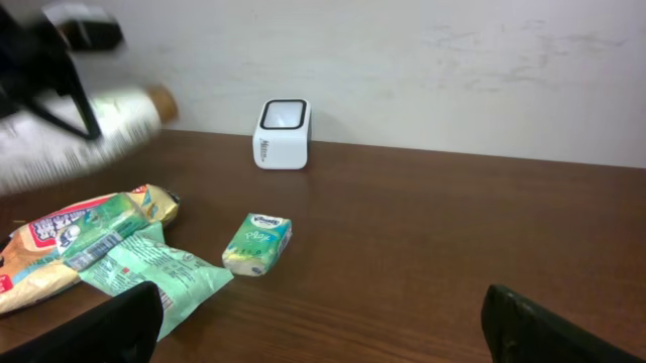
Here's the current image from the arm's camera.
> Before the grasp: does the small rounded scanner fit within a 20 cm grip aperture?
yes
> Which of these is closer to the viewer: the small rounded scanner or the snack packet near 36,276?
the snack packet
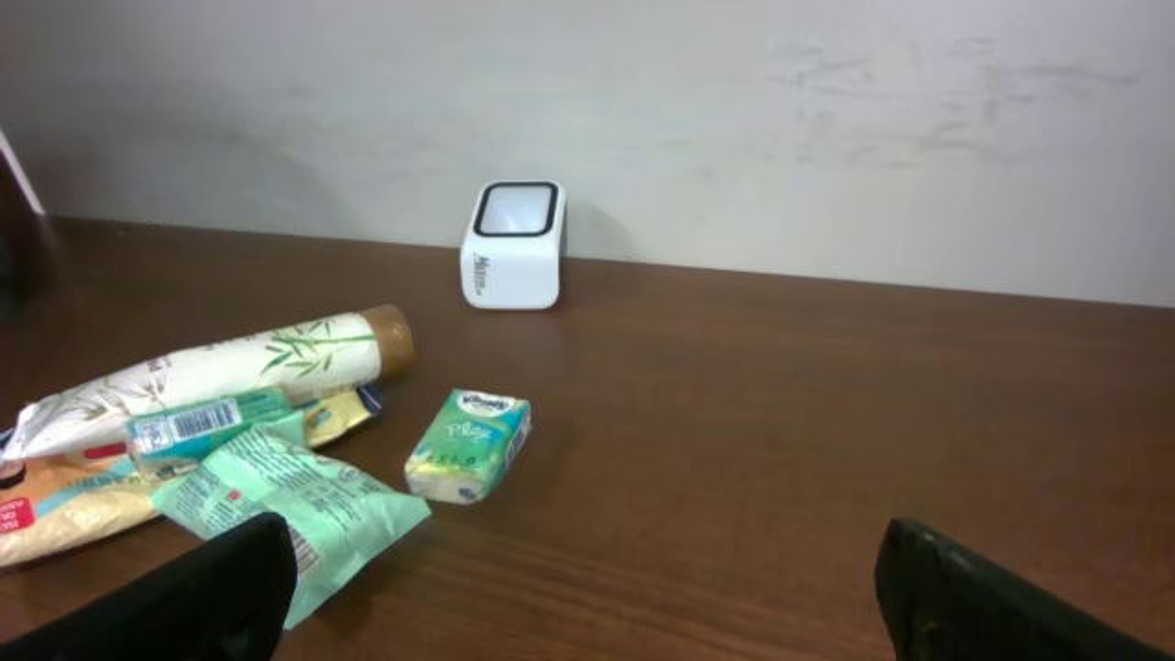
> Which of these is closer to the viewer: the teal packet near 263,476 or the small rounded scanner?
the teal packet
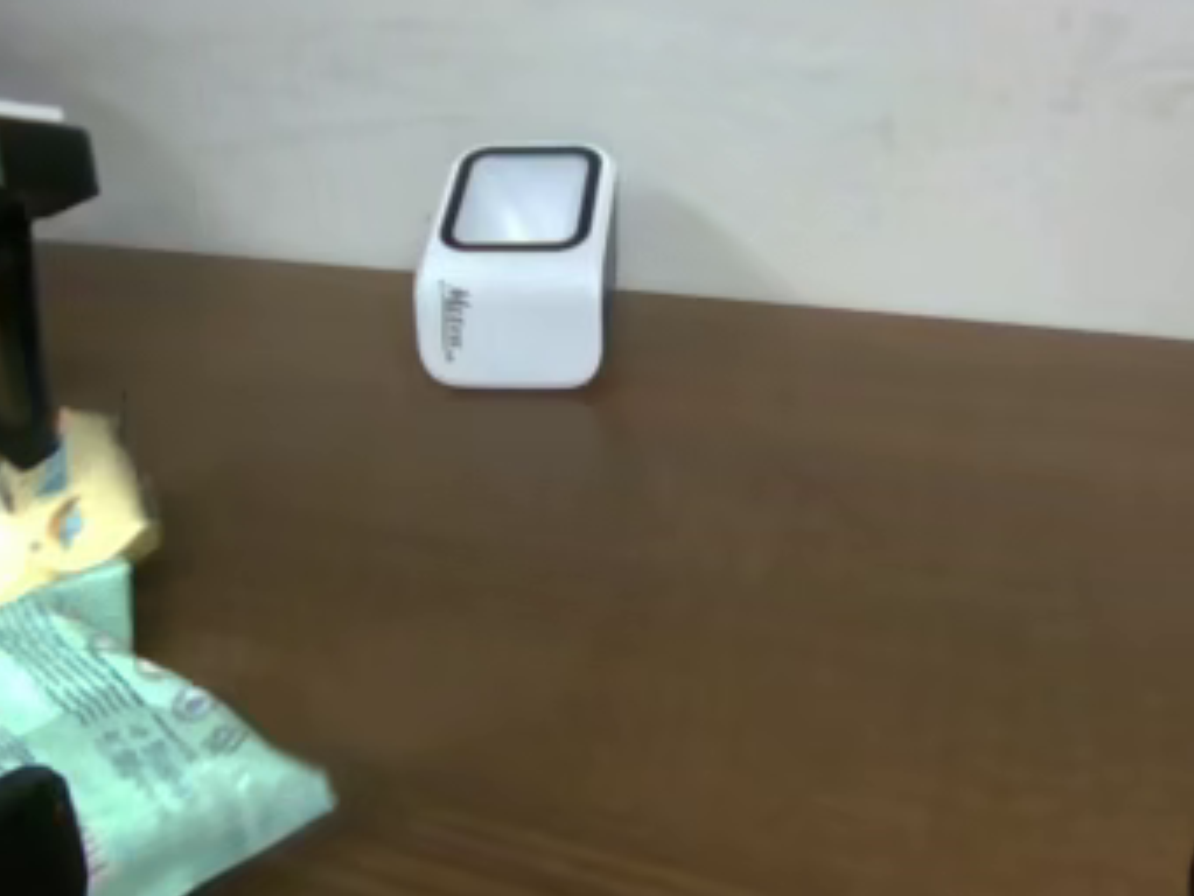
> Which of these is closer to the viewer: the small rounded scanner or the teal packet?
the teal packet
